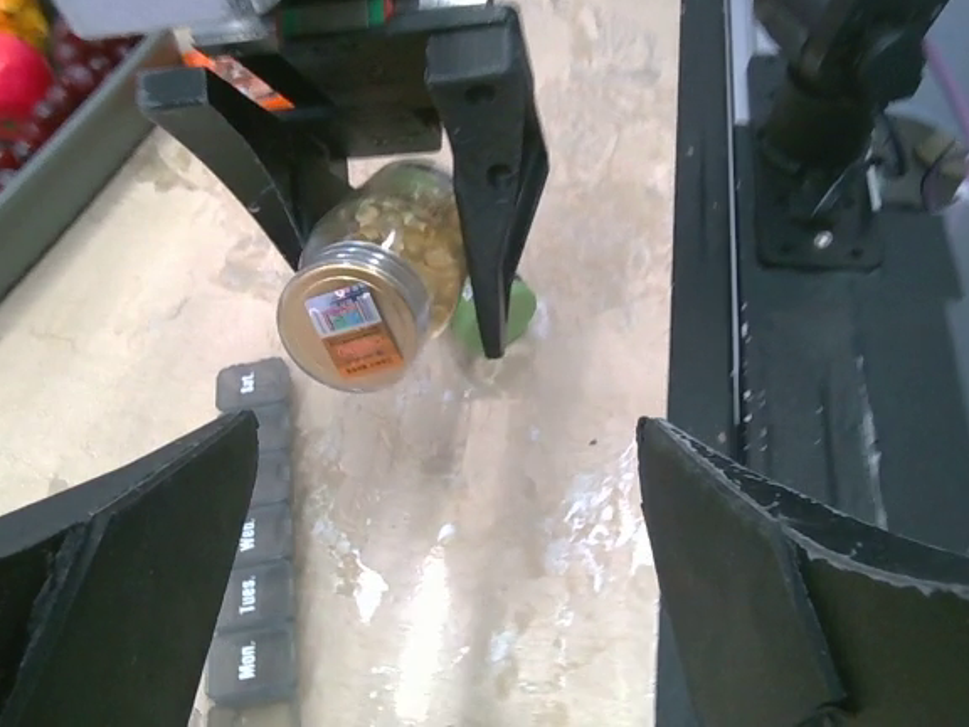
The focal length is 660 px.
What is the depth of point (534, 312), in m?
0.381
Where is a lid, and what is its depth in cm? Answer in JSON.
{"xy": [354, 310], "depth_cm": 17.0}
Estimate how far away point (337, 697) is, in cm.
30.0
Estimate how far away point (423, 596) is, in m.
0.320
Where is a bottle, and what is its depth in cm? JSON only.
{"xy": [375, 285], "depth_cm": 16.9}
